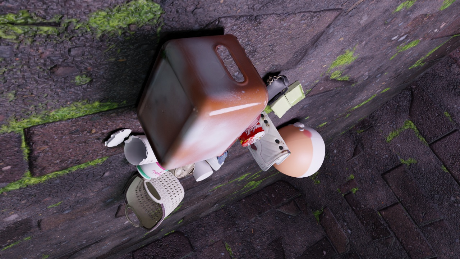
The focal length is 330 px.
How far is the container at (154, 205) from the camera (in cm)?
117.9
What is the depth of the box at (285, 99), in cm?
122.7
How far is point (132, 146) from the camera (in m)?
0.81
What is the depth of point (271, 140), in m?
1.17
